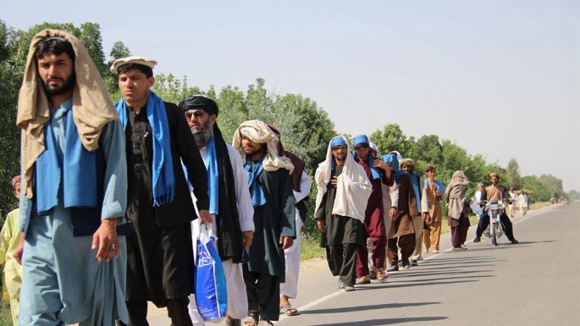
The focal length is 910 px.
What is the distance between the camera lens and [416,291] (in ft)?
38.0

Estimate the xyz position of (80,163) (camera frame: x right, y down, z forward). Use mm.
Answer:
(-1084, 0, 4734)

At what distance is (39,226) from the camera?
4.76 metres

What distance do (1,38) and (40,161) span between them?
21787 mm

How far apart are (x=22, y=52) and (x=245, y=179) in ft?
64.8

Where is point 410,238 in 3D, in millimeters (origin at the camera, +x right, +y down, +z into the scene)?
(2041, 1287, 15516)

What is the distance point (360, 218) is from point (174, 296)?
251 inches

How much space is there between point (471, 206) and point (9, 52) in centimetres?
1332

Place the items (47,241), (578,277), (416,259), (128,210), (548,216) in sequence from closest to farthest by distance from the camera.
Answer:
(47,241), (128,210), (578,277), (416,259), (548,216)

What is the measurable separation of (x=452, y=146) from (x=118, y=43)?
45083mm

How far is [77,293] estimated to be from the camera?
4.66m

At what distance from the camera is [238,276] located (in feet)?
24.2

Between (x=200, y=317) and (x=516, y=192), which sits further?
(x=516, y=192)

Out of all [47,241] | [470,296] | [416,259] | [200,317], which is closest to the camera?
[47,241]

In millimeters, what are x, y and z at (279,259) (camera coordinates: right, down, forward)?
(-101, 891, 8469)

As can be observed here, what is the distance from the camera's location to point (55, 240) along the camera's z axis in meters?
4.64

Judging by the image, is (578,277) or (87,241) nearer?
(87,241)

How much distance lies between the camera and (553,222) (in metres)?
39.2

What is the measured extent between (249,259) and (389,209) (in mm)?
6507

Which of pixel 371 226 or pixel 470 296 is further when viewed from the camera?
pixel 371 226

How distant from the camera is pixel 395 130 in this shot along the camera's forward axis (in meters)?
62.4

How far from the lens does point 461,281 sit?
1262 centimetres

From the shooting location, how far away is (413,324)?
27.8 feet
